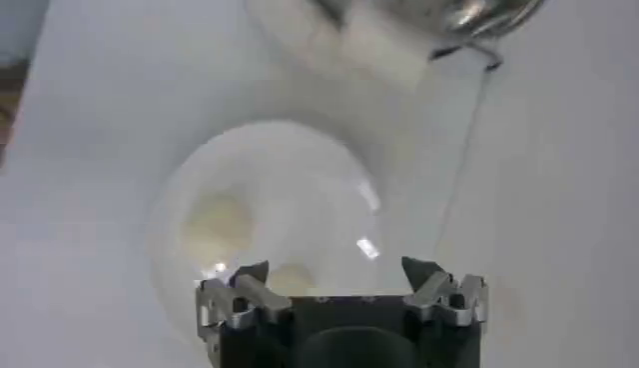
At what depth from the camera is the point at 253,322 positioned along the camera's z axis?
12.2cm

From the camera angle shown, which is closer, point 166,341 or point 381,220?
point 166,341

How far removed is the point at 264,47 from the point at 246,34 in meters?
0.026

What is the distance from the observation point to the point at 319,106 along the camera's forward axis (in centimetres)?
45.2

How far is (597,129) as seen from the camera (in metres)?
0.408

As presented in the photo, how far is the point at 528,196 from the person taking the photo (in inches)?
17.92

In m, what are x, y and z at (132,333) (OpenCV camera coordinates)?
(-0.226, 0.172, 0.384)

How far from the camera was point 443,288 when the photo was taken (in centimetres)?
14.3

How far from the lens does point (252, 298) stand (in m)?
0.133

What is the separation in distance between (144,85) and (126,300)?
24.8cm

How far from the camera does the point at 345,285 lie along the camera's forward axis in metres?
0.501

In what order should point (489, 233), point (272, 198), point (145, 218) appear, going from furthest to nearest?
point (489, 233)
point (272, 198)
point (145, 218)

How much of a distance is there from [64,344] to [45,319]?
0.116ft

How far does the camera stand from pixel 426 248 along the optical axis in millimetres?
562

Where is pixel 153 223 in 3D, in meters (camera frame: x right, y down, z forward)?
(-0.196, 0.040, 0.376)

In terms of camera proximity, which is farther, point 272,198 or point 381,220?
point 381,220

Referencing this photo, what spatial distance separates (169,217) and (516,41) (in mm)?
623

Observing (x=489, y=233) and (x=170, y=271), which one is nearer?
(x=170, y=271)

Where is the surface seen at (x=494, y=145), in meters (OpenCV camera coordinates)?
(0.281, -0.070, 0.526)

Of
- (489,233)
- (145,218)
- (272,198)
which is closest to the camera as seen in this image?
(145,218)

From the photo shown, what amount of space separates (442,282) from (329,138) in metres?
0.337

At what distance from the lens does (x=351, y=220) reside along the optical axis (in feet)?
1.608

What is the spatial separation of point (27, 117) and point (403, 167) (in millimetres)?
473
